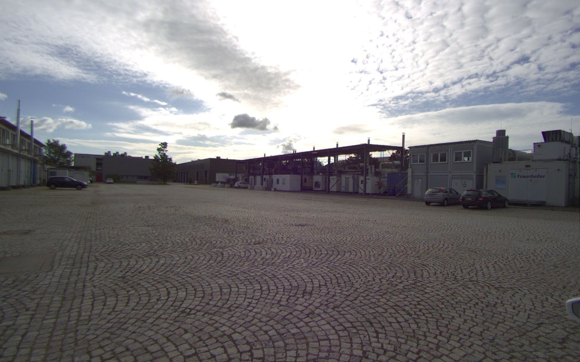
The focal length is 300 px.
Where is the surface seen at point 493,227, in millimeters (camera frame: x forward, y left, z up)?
(9979, -6763, -1414)

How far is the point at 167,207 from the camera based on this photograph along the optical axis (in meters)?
15.0

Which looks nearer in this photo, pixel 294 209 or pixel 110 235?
pixel 110 235

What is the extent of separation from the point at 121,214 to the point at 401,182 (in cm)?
3441

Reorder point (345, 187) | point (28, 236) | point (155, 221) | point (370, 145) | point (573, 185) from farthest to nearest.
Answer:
point (345, 187) → point (370, 145) → point (573, 185) → point (155, 221) → point (28, 236)

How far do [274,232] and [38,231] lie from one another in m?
6.18

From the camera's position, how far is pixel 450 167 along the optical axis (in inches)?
1201

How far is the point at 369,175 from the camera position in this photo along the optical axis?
142 ft

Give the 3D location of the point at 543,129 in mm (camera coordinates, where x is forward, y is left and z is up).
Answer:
(25269, -21363, 4407)

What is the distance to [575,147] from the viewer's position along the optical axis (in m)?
26.7

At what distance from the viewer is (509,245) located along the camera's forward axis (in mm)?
7240

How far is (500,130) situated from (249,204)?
24656mm

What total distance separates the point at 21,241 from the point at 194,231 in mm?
3587

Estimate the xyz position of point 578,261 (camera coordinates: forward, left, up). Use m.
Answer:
(5.95, -5.74, -1.50)

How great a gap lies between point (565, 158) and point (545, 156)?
1.26 metres

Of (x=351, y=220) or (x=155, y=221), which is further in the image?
(x=351, y=220)

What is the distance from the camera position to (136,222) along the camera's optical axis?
965 centimetres

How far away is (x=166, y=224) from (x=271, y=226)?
323 centimetres

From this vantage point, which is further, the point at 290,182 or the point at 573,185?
the point at 290,182

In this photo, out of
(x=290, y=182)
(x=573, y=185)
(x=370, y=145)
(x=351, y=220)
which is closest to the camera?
(x=351, y=220)

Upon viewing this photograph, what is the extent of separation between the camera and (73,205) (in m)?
15.5

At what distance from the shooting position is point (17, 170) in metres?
40.7

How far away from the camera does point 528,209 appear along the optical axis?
64.6 ft
